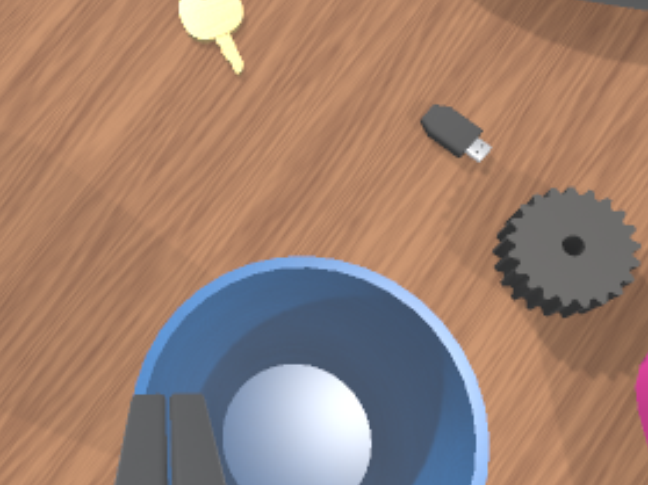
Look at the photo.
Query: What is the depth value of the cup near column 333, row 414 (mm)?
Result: 306 mm
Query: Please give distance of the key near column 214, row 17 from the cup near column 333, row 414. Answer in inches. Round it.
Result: 7 in
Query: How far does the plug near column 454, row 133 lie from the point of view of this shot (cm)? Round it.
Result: 33 cm
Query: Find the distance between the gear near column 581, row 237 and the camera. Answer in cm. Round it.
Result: 31 cm
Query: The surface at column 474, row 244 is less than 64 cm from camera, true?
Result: yep
